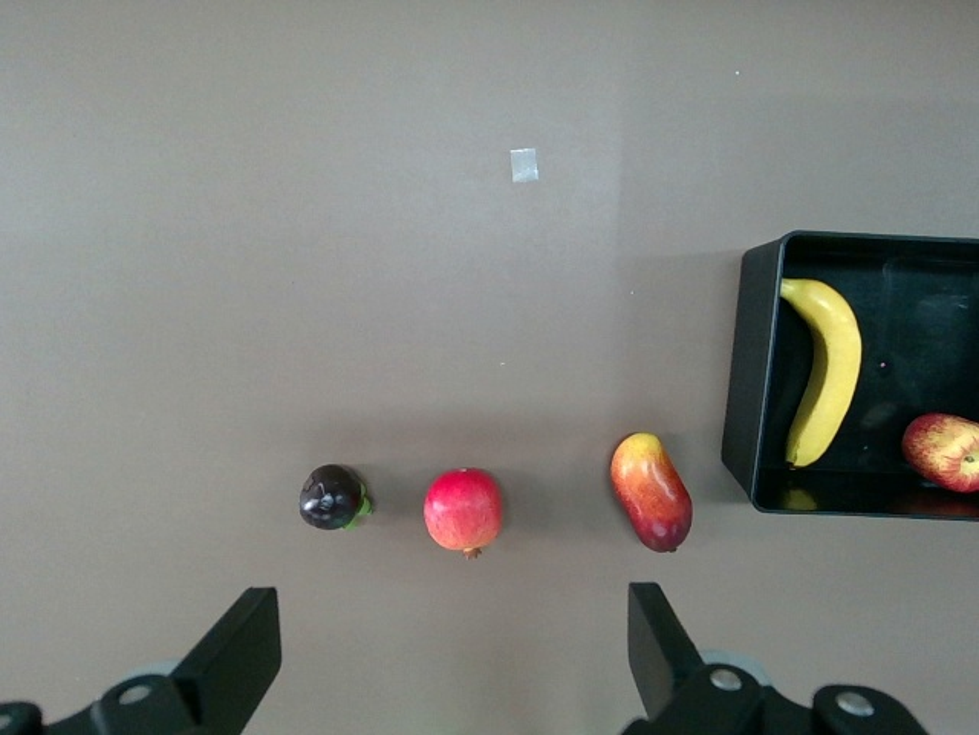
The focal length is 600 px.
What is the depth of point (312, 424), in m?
0.60
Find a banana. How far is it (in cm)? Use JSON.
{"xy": [831, 320], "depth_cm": 54.7}
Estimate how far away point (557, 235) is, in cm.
57.2
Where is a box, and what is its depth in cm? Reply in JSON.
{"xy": [909, 290], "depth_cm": 57.7}
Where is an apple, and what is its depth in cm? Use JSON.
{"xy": [939, 443], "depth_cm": 54.9}
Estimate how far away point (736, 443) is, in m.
0.56
